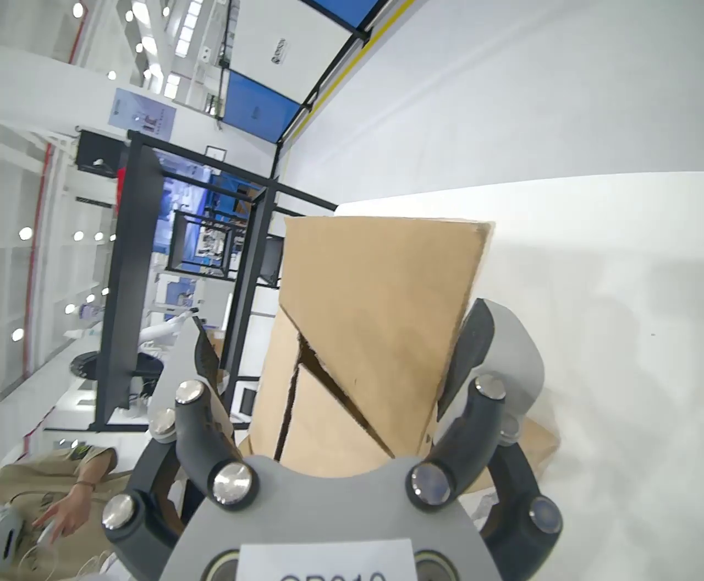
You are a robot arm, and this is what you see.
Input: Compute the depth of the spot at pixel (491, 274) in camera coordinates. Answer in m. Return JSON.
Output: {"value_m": 0.274}
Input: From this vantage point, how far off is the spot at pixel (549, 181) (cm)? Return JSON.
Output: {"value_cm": 23.3}
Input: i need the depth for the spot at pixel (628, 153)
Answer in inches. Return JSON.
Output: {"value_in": 24.3}
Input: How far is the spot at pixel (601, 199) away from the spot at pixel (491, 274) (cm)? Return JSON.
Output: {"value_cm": 10.8}
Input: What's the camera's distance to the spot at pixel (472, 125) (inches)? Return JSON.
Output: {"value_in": 42.2}
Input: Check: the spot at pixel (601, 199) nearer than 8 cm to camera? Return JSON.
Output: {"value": false}
